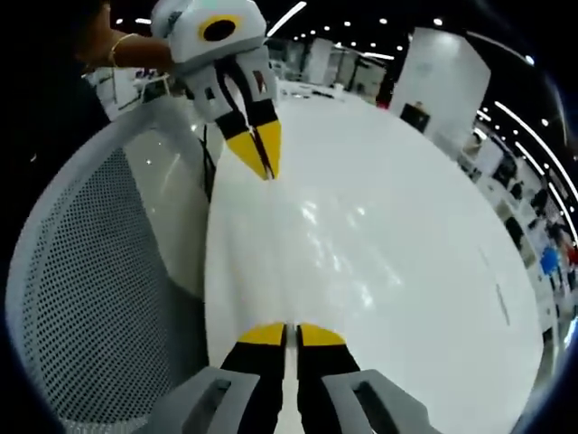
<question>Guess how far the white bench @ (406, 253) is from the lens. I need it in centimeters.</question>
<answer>roughly 24.9 cm</answer>
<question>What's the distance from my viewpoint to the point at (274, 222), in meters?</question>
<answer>roughly 0.242 m</answer>
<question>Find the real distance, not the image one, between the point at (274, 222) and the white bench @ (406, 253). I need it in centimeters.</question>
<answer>roughly 20.2 cm</answer>
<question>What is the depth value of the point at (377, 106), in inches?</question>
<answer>roughly 45.9 in</answer>
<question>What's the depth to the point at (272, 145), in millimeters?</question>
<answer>roughly 145 mm</answer>
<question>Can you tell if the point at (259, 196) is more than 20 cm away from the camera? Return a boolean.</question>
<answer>true</answer>
